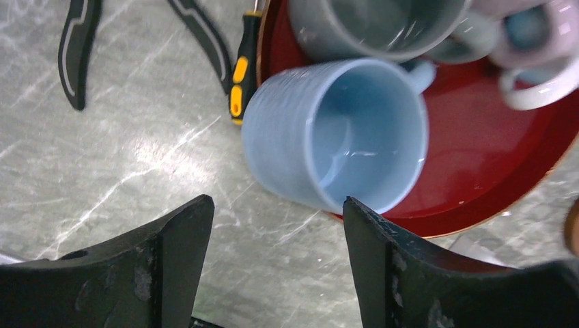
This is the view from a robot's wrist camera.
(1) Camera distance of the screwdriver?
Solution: 22.4 cm.
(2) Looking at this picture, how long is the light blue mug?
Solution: 12.1 cm.
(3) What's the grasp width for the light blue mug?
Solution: 7.9 cm.
